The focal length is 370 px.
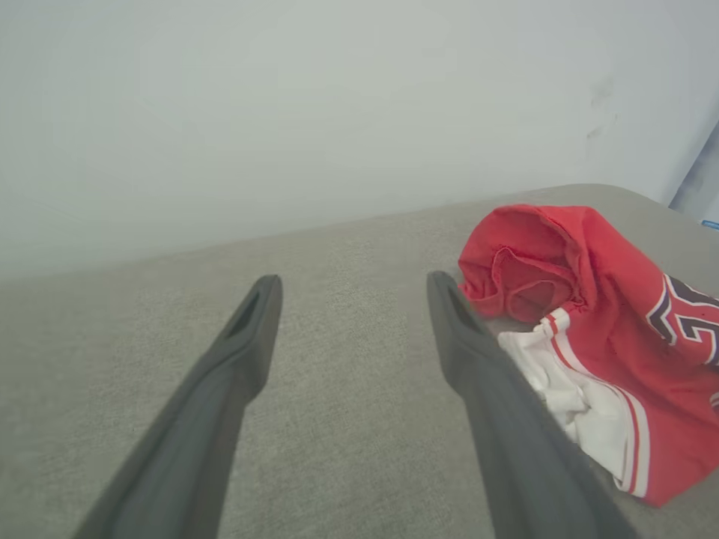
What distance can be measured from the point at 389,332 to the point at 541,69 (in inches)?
23.02

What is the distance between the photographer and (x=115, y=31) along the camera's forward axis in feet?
1.259

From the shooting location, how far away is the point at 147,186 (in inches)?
19.22

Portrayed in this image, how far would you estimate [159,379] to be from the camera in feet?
0.859

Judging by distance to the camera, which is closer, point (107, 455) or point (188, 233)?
point (107, 455)

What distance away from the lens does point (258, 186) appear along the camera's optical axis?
0.544 meters

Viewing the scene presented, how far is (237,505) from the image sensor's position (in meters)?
0.203

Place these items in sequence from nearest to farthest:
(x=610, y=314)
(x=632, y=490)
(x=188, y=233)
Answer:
(x=632, y=490)
(x=610, y=314)
(x=188, y=233)

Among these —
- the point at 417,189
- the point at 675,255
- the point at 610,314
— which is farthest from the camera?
the point at 417,189

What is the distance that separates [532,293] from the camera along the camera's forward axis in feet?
0.900

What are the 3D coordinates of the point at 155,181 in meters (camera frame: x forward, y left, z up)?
(0.488, 0.270, 0.116)

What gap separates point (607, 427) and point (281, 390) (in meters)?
0.209

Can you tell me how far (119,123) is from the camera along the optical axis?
1.428ft

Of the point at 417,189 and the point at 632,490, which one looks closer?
the point at 632,490

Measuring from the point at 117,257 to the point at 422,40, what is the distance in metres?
0.532

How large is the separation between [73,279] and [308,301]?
9.25 inches

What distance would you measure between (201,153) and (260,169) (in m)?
0.080

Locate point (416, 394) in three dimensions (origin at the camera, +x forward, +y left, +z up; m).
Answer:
(0.258, -0.040, -0.088)

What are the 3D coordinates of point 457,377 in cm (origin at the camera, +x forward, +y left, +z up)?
(8.1, -2.1, -2.4)

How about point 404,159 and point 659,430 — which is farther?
point 404,159

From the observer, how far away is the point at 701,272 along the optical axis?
0.397m

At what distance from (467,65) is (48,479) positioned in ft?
2.154

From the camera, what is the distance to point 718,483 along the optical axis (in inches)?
8.75
